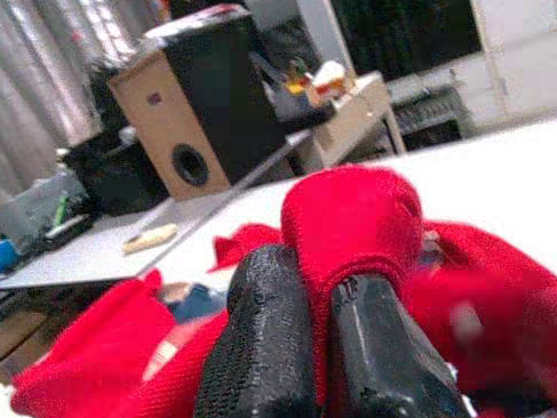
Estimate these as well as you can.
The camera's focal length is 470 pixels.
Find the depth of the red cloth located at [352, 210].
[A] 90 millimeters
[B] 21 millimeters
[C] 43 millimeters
A
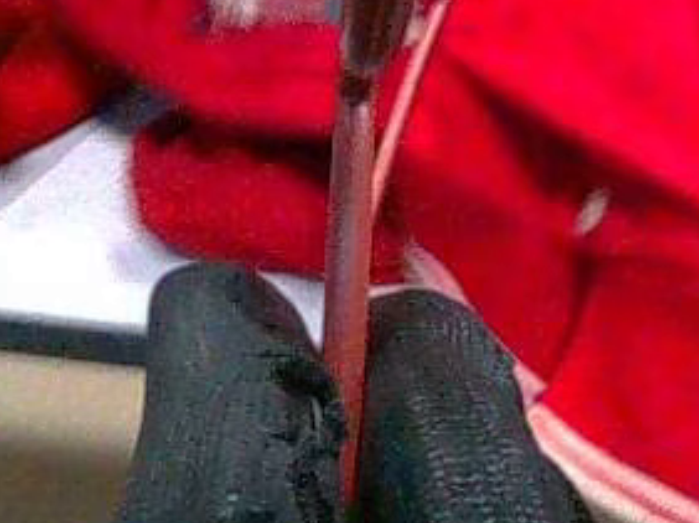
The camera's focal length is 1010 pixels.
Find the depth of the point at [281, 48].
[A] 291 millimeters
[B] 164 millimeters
A
